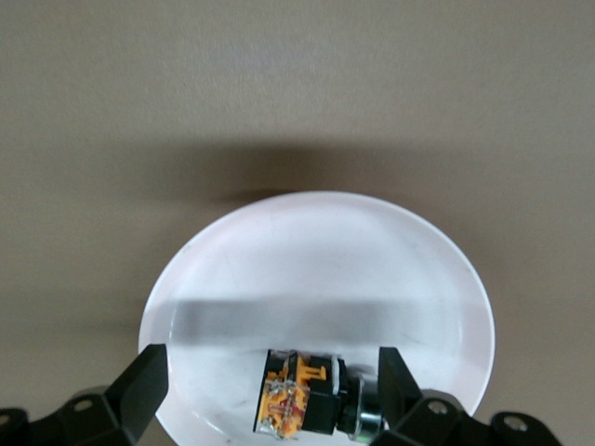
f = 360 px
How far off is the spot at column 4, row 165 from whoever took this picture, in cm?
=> 17.4 cm.
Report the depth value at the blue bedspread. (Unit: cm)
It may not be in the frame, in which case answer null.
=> null
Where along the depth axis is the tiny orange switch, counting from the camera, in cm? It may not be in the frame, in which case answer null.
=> 18.0 cm.
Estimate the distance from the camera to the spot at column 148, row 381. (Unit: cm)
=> 13.1 cm.
